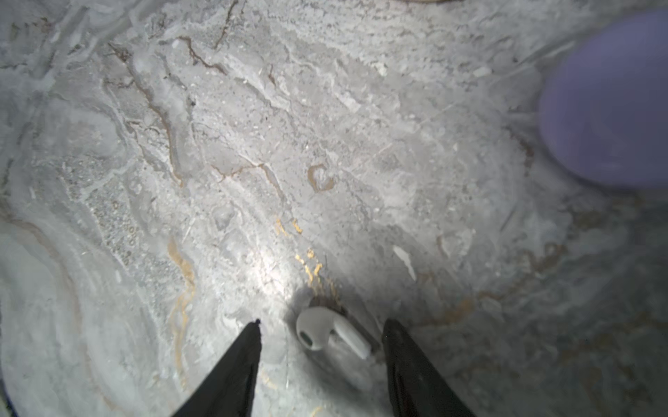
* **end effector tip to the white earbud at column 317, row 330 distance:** 0.3 centimetres
